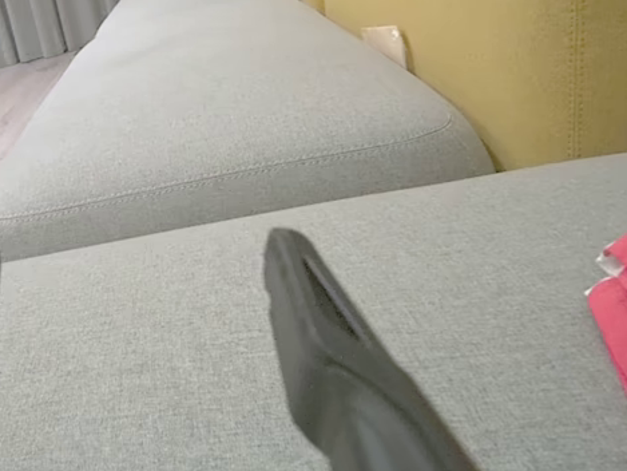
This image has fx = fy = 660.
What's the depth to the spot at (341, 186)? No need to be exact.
68 cm
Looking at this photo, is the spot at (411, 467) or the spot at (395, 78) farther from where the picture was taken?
The spot at (395, 78)
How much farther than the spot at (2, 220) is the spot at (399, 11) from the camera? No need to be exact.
36 cm
